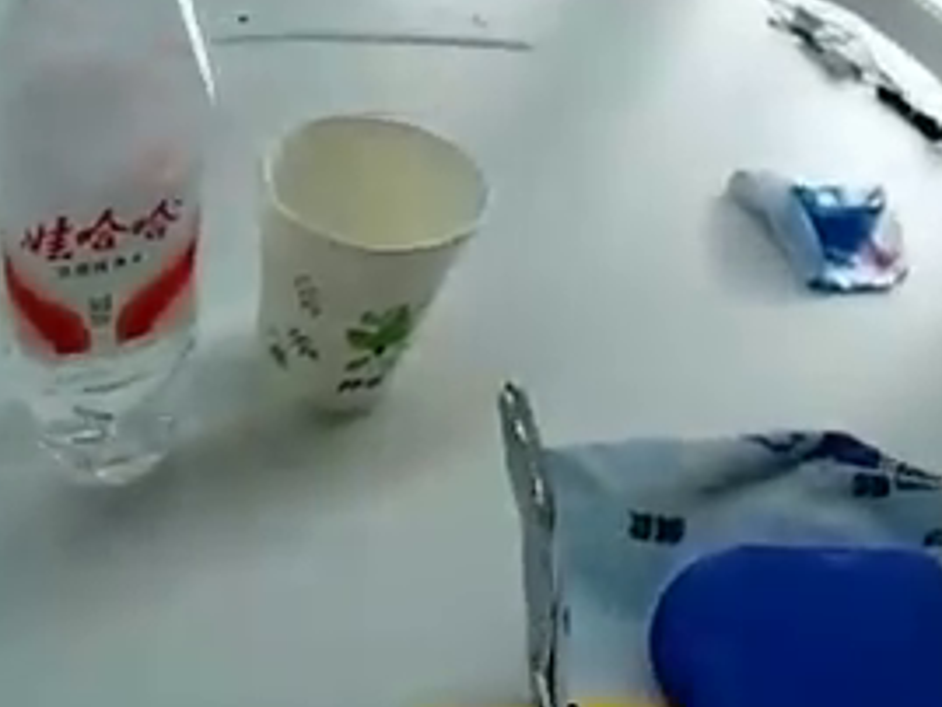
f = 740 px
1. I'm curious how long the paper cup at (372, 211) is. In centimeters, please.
Approximately 9.2 cm.
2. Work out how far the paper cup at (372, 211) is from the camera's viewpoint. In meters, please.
Approximately 0.247 m.
